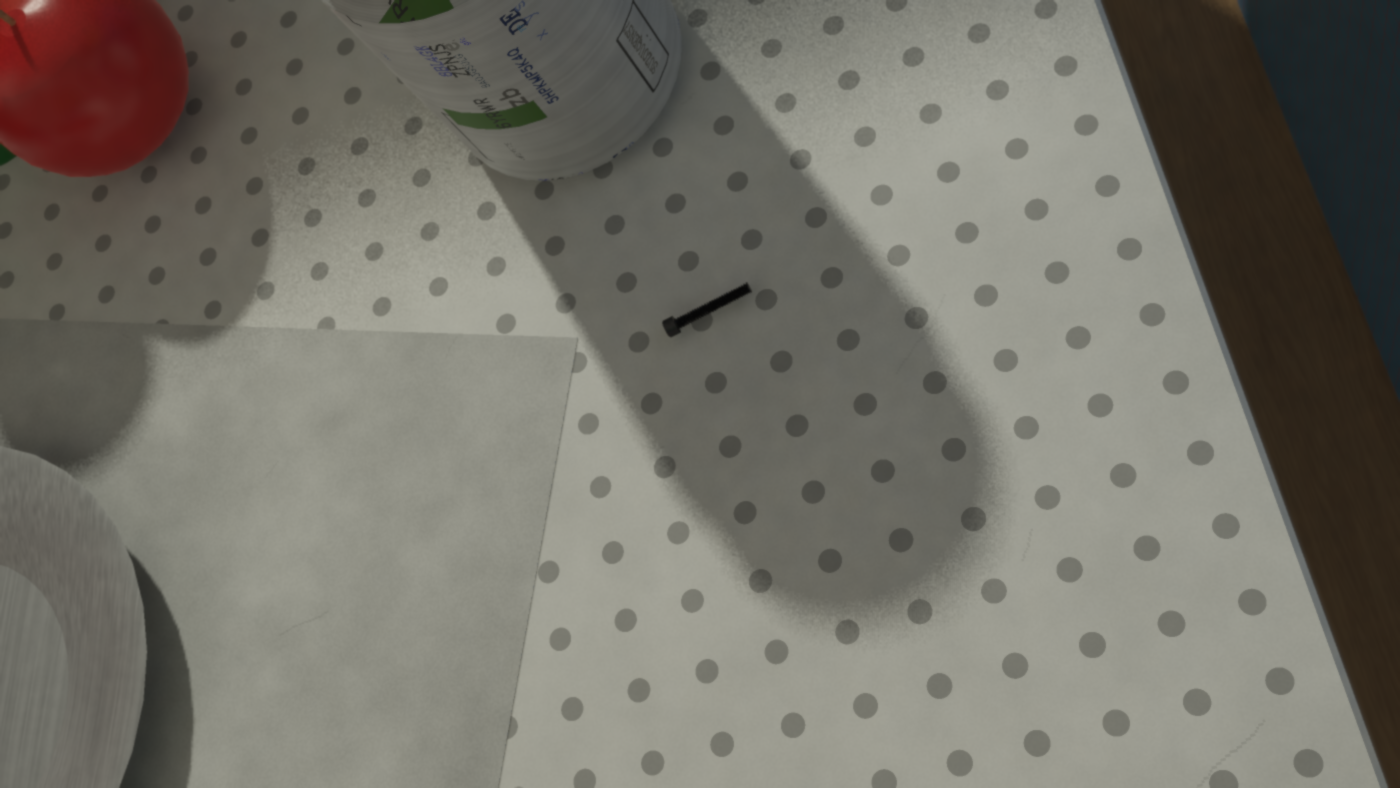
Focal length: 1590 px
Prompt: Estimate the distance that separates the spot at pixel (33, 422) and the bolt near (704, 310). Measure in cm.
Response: 26.3 cm.

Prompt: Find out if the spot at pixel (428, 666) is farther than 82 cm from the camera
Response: No.

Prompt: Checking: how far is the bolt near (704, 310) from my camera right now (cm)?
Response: 51.1 cm.

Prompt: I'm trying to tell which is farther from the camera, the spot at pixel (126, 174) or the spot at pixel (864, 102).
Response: The spot at pixel (126, 174).

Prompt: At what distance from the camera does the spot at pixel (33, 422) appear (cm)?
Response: 59.0 cm.

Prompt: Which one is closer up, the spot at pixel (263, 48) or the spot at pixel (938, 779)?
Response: The spot at pixel (938, 779).

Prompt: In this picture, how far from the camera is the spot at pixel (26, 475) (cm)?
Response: 56.4 cm.

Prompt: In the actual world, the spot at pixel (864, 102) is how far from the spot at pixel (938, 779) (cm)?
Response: 21.7 cm.

